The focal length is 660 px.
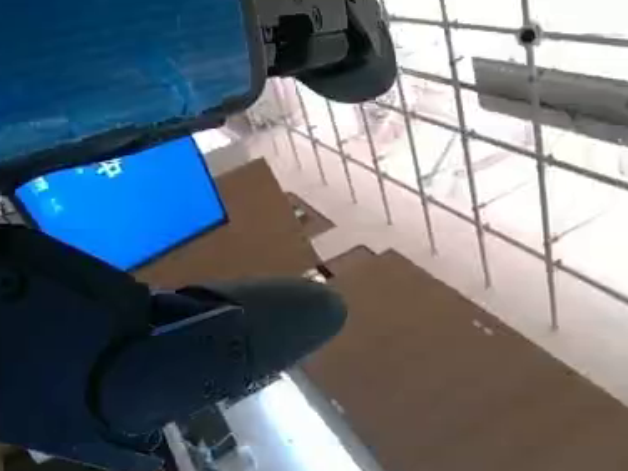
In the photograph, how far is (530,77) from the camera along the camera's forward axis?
329.1 centimetres

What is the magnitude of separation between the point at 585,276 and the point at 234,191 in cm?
201.7

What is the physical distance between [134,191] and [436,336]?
2074mm

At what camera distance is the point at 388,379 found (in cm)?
289.4

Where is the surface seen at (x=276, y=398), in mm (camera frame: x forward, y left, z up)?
(3138, 184, -793)

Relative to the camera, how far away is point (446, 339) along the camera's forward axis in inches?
119.15

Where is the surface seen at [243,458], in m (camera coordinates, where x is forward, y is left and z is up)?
(2.901, 0.323, -1.015)

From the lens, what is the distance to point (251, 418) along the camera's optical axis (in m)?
3.104

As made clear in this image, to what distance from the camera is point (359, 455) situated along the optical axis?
2.600 meters

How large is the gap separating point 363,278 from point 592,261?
3.842 feet

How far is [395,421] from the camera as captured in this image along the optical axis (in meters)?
2.684

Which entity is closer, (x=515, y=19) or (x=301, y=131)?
(x=515, y=19)

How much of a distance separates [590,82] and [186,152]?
2304 mm

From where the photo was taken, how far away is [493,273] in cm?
389.1

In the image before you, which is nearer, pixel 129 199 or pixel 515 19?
pixel 129 199

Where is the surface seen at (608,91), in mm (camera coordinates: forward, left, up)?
(2976, -1271, 620)

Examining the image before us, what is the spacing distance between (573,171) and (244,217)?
177.7 centimetres

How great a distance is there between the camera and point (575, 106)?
124.79 inches

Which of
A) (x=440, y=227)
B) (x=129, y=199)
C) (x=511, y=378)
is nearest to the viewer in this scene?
(x=129, y=199)

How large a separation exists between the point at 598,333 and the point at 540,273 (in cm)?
56.0

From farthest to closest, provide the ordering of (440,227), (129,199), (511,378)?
(440,227), (511,378), (129,199)

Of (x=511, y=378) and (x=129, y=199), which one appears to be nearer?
(x=129, y=199)

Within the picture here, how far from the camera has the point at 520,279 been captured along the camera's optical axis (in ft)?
12.396
